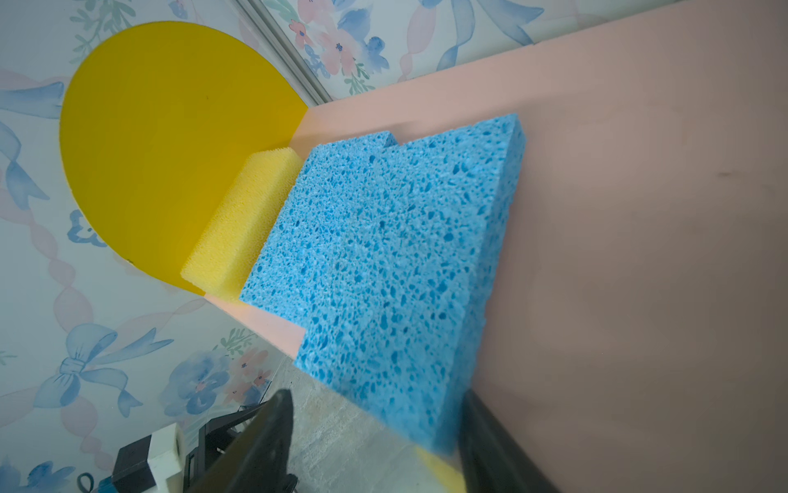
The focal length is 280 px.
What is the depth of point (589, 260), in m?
0.098
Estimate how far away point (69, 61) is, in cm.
39.9
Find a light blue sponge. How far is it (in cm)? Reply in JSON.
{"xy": [376, 266], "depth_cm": 12.7}
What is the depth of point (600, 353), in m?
0.086
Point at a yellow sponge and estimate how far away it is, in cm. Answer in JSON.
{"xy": [225, 252], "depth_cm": 19.1}
